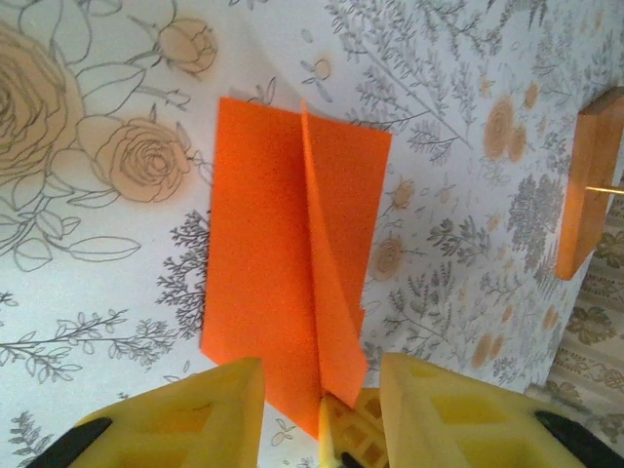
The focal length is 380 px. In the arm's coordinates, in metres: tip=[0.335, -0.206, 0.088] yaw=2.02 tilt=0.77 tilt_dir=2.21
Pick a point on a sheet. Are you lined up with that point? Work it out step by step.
Sheet: pixel (258, 254)
Spot straight below the gripper: (190, 284)
Error right in the picture ≈ 0.030 m
Error up in the picture ≈ 0.004 m
Picture right, in the arm's axes = (cos(yaw), sin(yaw)) = (cos(2.02), sin(2.02)) = (-0.434, 0.901)
Picture up, in the arm's axes = (-sin(yaw), cos(yaw)) = (-0.901, -0.434)
Move = error right × picture right + error up × picture up = 0.030 × (-0.434, 0.901) + 0.004 × (-0.901, -0.434) = (-0.017, 0.025) m
New position = tip + move = (0.335, -0.206) + (-0.017, 0.025) = (0.318, -0.181) m
Distance to move = √((-0.017)² + 0.025²) = 0.030 m
Lined up (within 0.02 m)? 0.030 ≥ 0.02, so no
